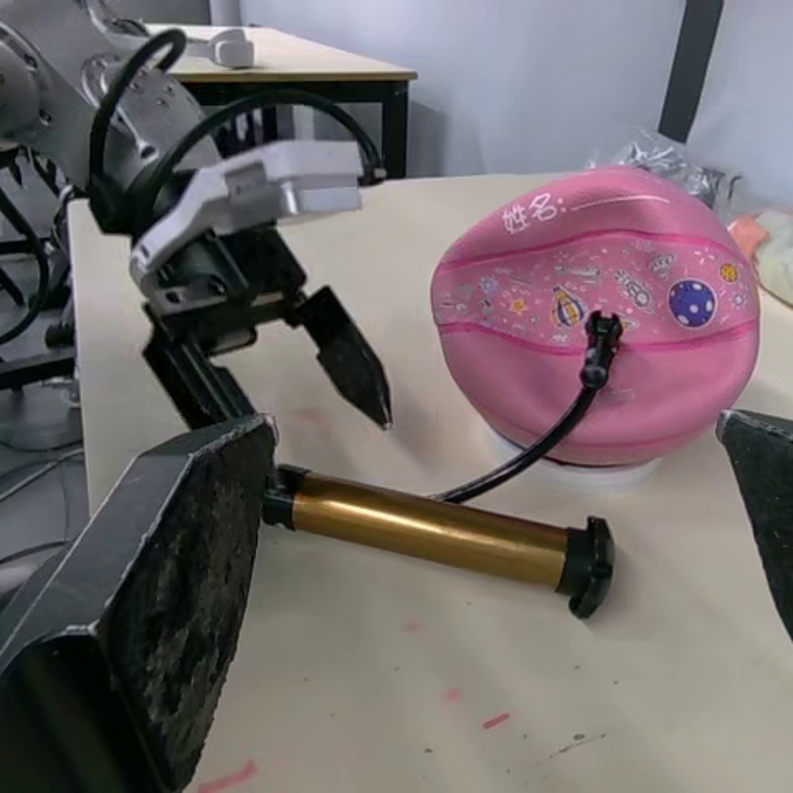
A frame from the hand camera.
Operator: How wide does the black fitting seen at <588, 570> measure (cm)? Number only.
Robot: 2.1
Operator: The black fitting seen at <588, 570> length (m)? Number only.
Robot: 0.045
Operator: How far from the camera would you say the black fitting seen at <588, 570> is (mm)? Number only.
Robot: 285
